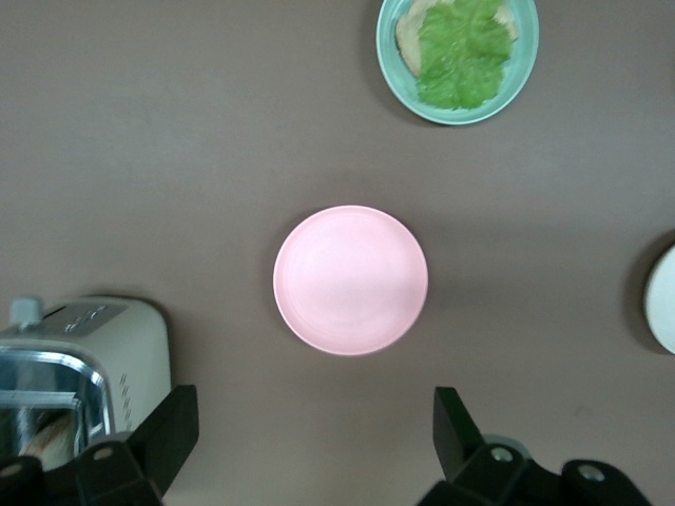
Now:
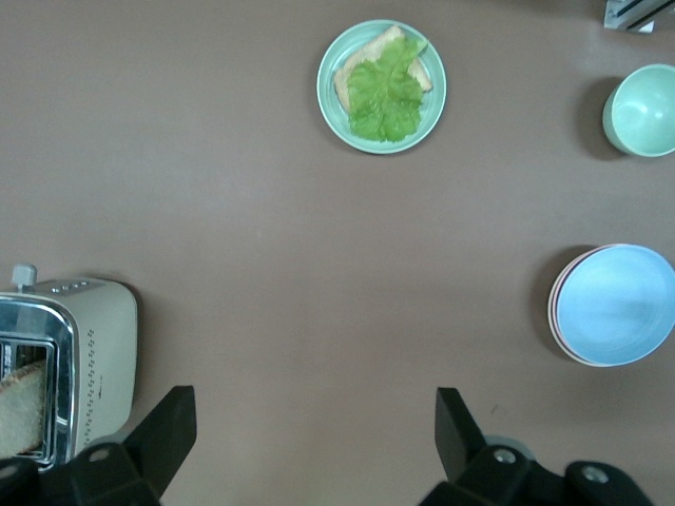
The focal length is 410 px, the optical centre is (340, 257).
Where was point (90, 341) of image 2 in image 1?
[124, 387]
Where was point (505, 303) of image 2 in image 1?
[595, 294]
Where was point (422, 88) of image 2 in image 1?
[511, 37]
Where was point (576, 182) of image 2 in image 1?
out of view
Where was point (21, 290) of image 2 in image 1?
[26, 332]
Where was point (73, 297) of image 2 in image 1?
[94, 334]
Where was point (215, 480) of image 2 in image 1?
out of view
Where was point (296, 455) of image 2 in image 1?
[361, 476]
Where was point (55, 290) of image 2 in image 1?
[70, 327]
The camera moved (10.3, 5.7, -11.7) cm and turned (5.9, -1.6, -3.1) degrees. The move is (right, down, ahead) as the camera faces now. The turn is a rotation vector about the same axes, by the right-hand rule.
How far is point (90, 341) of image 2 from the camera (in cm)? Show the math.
In image 1: (124, 387)
Lens distortion: small
Corrected for the turn = (124, 387) rotated by (-5.9, 1.6, 3.1) degrees = (123, 421)
Disparity in y = 421 - 341 = 80 px
Pixels from centre = 421 - 257 = 164 px
Depth = (focal length * move down - pixels from centre * move ahead) / disparity = (410 * 5.7 - 164 * (-11.7)) / 80 = (2337 - (-1918.8)) / 80 = 4255.8 / 80 = 53.2 cm
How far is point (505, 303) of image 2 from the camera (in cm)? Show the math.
In image 1: (595, 294)
Lens distortion: small
Corrected for the turn = (595, 294) rotated by (-5.9, 1.6, 3.1) degrees = (612, 353)
Disparity in x = 612 - 505 = 107 px
Pixels from centre = 612 - 340 = 272 px
Depth = (focal length * move right - pixels from centre * move ahead) / disparity = (410 * 10.3 - 272 * (-11.7)) / 107 = (4223 - (-3182.4)) / 107 = 7405.4 / 107 = 69.2 cm
